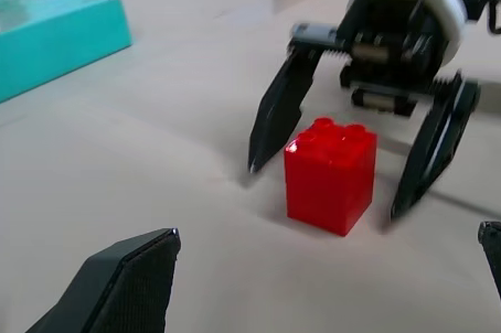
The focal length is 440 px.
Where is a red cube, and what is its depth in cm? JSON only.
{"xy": [330, 159], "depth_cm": 17.5}
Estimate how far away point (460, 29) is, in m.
0.196
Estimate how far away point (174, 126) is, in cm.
28.3
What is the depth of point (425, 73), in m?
0.206
